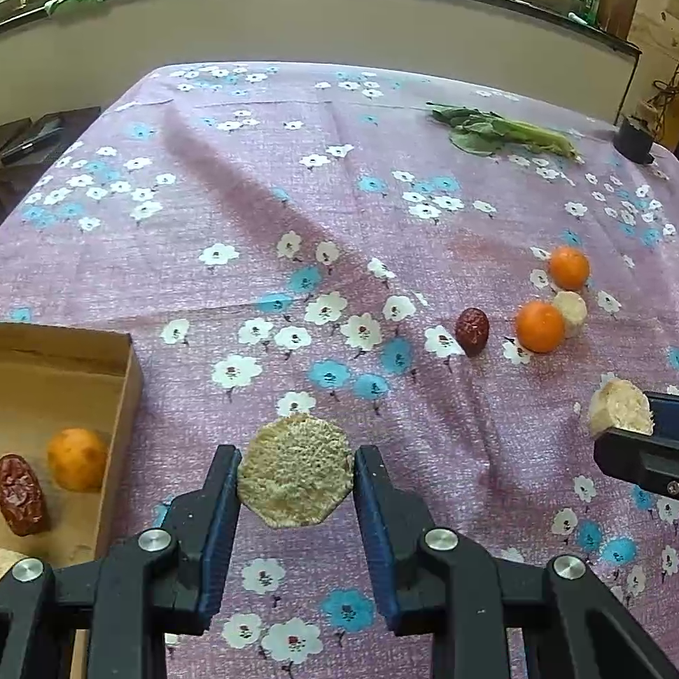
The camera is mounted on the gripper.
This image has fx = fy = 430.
the beige sugarcane chunk near 295,479 width across: 0.029 m
the date near 20,493/the purple floral cloth near 300,210 farther from lens: the purple floral cloth
the beige sugarcane chunk near 295,479 → the date near 20,493 length: 0.159 m
